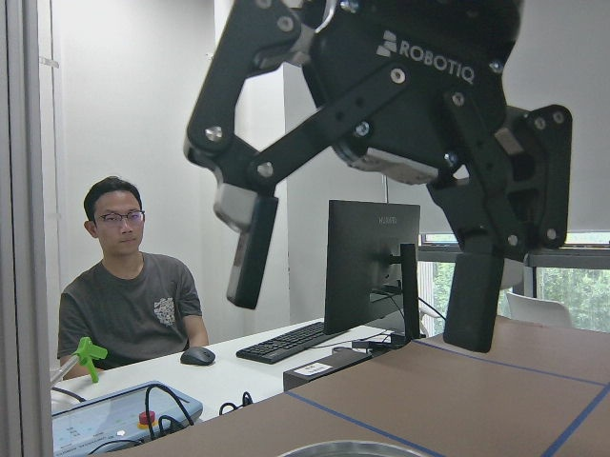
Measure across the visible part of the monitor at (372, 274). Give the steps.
Physical span ≈ 32.0 cm
Edges: (371, 321), (376, 202)
Span in the image = √((376 − 371)² + (321 − 202)²) = 119 px
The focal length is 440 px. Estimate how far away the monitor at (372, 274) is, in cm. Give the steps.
Depth = focal length × physical span ÷ span in the image = 440 × 32.0 ÷ 119 = 118.3 cm
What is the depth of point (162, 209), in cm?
268.2
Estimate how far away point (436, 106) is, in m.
0.16
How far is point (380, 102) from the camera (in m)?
0.15
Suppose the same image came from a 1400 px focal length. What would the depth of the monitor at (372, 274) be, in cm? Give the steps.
Depth = focal length × physical span ÷ span in the image = 1400 × 32.0 ÷ 119 = 376.5 cm
